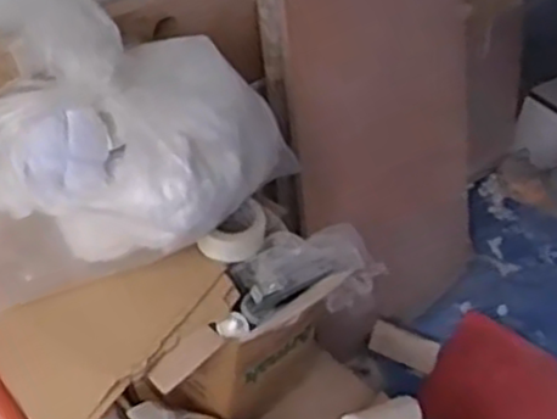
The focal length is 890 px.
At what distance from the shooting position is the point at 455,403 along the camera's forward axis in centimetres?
209.9

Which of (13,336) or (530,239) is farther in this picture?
(530,239)

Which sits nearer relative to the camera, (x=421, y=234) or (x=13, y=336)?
(x=13, y=336)

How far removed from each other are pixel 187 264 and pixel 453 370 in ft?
3.055

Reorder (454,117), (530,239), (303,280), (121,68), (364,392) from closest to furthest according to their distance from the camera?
(121,68), (303,280), (364,392), (454,117), (530,239)

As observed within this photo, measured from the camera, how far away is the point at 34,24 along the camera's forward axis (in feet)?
4.375

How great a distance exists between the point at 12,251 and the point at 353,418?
663 mm

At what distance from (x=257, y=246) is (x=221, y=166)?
210mm

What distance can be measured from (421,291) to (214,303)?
37.87 inches

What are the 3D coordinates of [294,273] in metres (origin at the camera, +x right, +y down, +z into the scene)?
(0.025, 0.105, 1.486)

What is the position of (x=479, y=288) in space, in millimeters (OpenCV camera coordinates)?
(506, 196, 2312)

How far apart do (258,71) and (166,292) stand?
577mm

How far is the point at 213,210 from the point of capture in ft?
4.445

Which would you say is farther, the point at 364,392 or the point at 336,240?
the point at 364,392

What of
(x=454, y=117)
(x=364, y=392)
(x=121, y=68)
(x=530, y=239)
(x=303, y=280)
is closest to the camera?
(x=121, y=68)

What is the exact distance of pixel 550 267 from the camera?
8.414 ft

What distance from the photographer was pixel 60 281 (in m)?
1.425

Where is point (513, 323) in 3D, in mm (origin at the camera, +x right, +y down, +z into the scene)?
(581, 279, 2279)

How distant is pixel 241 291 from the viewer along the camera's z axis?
1440 millimetres

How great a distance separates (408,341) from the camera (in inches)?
83.37

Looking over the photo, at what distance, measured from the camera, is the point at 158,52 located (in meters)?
1.435

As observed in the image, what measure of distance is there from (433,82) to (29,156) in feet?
3.880

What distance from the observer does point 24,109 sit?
1.290 metres
